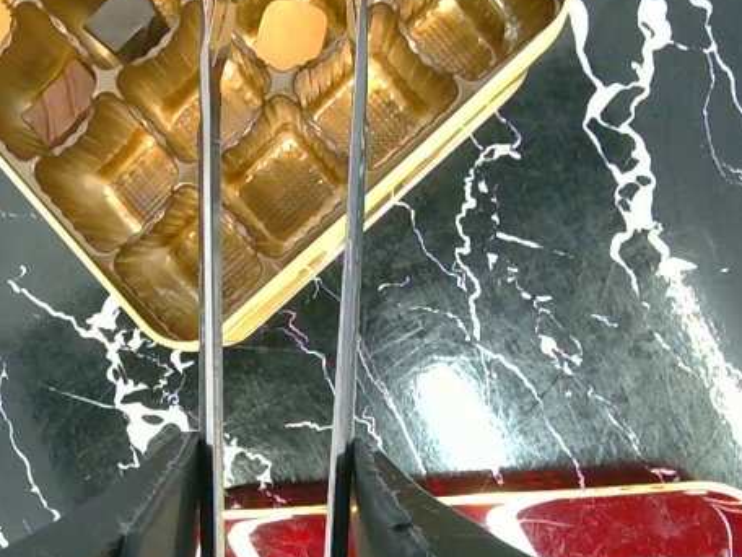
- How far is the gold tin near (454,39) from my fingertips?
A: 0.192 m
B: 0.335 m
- A
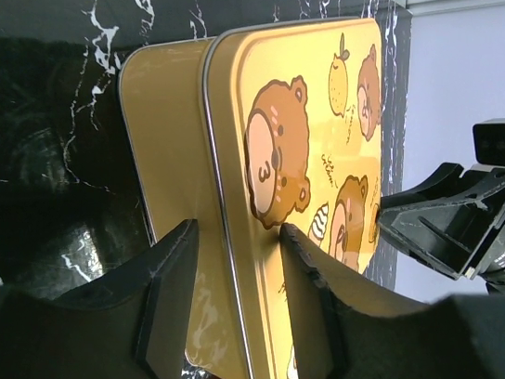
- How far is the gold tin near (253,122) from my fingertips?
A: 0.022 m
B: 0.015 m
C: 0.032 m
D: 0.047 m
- D
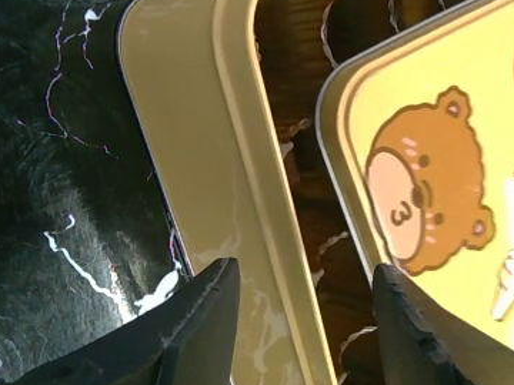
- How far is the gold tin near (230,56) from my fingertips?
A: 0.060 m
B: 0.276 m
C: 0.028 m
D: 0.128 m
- A
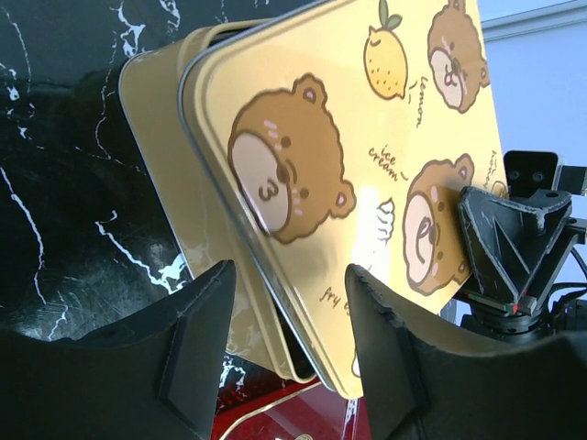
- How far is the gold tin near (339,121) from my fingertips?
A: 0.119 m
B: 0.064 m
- B
